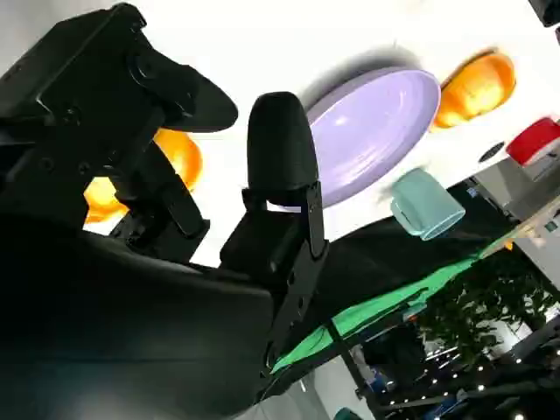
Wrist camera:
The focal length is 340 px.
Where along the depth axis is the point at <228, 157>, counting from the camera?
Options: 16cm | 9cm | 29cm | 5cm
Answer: 29cm
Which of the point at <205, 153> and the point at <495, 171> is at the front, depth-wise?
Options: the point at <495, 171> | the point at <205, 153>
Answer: the point at <205, 153>
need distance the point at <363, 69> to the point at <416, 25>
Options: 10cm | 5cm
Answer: 5cm
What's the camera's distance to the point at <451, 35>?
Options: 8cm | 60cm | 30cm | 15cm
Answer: 30cm
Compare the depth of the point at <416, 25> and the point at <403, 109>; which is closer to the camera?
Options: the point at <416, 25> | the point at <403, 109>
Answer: the point at <416, 25>
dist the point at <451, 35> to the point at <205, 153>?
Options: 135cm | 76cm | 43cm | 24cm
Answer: 24cm
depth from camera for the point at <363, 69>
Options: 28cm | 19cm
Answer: 28cm
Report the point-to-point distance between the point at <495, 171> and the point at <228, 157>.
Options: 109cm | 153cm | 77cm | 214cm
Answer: 214cm
